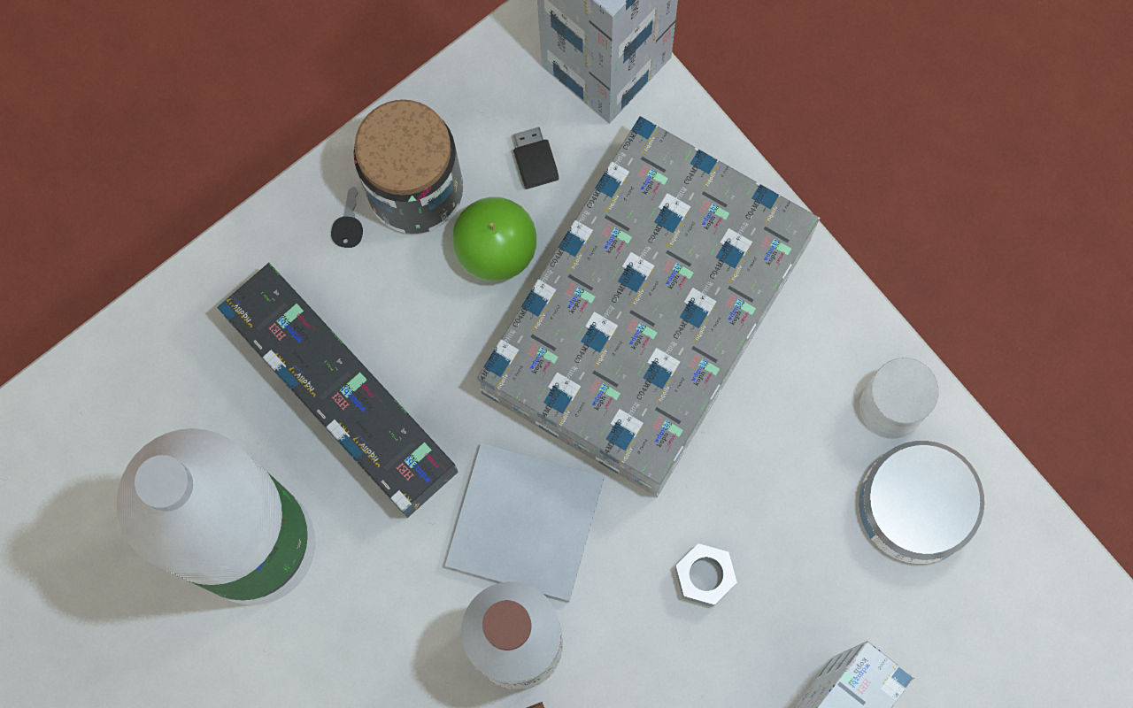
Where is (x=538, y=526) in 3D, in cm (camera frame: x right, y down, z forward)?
(-2.0, 12.3, 138.6)

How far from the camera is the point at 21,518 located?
1.40 metres

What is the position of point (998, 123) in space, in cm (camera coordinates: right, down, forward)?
(52.0, -27.8, 233.1)

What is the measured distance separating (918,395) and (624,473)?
215 mm

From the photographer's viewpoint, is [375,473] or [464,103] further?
[464,103]

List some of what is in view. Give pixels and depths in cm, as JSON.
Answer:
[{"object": "cylinder", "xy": [898, 397], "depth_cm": 134.7}, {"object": "box", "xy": [338, 389], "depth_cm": 137.8}]

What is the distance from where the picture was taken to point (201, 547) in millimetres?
1142

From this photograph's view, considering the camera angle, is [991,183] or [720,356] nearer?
[720,356]

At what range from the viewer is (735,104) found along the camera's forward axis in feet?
7.68

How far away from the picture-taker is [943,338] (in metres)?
2.28

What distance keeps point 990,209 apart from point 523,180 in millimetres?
1022

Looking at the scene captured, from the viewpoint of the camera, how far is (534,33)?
147.5 centimetres

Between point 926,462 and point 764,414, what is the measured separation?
0.403 ft

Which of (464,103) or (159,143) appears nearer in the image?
(464,103)

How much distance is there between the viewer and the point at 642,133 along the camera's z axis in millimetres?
1393

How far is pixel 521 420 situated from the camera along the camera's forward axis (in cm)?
141.2

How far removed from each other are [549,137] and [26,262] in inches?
41.80

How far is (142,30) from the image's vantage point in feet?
7.77
